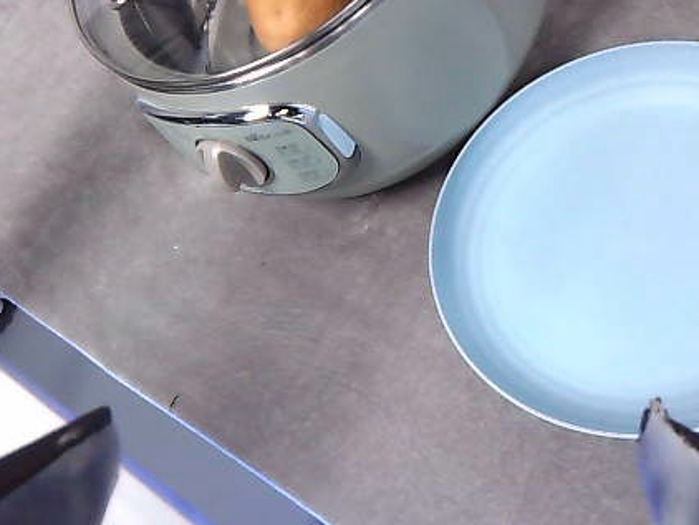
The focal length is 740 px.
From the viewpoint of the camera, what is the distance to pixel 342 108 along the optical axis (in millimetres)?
358

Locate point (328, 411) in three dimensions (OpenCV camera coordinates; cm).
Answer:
(-1.2, 8.3, 41.5)

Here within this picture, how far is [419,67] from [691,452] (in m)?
0.28

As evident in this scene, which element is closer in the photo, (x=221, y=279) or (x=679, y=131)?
(x=679, y=131)

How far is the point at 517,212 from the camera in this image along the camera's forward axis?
0.40 metres

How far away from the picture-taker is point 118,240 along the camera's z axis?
0.54 m

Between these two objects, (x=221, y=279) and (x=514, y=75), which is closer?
(x=514, y=75)

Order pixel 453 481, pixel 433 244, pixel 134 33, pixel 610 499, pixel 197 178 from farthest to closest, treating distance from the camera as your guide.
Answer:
1. pixel 197 178
2. pixel 134 33
3. pixel 433 244
4. pixel 453 481
5. pixel 610 499

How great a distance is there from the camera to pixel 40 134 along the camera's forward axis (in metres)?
0.63

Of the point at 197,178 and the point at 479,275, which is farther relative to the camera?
the point at 197,178

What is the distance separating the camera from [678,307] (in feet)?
1.13

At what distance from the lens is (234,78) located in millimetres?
347

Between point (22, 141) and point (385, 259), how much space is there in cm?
36.7

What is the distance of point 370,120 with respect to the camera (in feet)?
1.21

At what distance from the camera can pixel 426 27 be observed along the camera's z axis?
34.4 cm

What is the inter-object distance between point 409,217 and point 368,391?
0.342 ft

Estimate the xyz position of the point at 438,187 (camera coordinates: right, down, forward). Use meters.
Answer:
(0.052, -0.043, 0.434)

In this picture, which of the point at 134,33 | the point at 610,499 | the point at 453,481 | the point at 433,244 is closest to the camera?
the point at 610,499

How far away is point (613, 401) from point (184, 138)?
25.3cm

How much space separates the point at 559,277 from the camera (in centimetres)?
37.7

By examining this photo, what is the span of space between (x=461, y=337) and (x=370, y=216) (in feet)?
0.36

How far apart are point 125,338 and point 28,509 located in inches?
16.45

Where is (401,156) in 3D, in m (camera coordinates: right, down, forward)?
(0.028, -0.056, 0.395)
